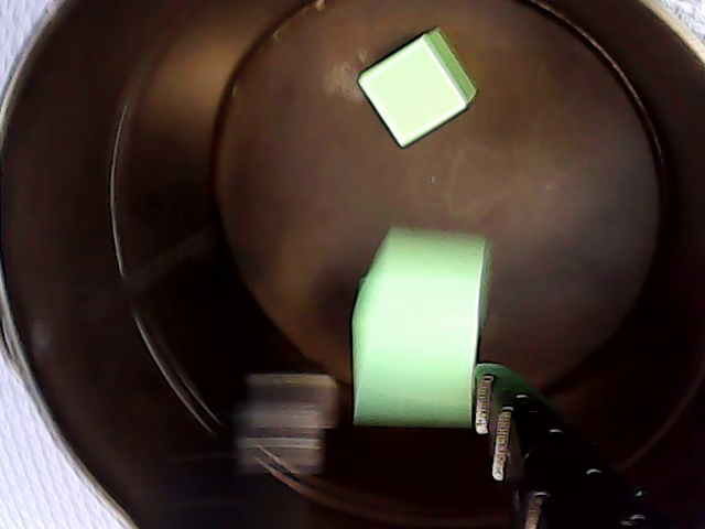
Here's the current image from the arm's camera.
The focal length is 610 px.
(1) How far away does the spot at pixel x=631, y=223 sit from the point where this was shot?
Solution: Approximately 17.1 cm.
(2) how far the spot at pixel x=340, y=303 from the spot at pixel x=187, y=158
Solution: Approximately 7.3 cm.
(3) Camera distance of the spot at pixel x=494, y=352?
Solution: Approximately 20.1 cm.
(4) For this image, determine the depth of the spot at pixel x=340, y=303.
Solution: Approximately 21.0 cm.
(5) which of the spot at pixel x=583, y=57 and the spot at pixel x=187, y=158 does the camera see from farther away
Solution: The spot at pixel x=187, y=158.
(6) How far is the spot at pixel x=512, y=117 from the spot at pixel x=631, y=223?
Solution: Approximately 4.8 cm.
